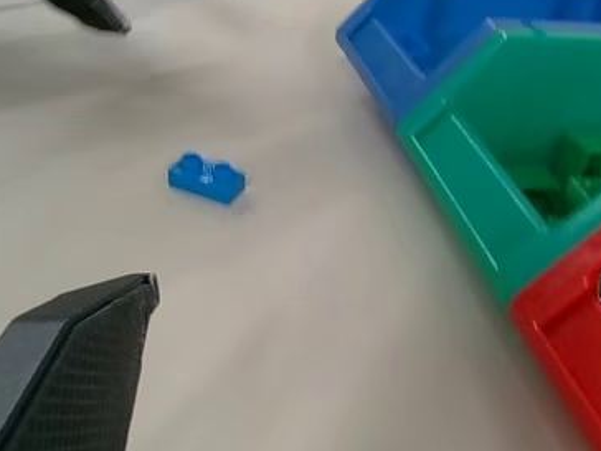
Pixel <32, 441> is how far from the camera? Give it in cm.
6.4 centimeters
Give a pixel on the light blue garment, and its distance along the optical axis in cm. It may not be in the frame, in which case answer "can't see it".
can't see it
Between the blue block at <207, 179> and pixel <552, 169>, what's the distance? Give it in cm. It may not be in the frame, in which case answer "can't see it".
16.1 centimeters
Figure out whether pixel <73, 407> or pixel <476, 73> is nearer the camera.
pixel <73, 407>
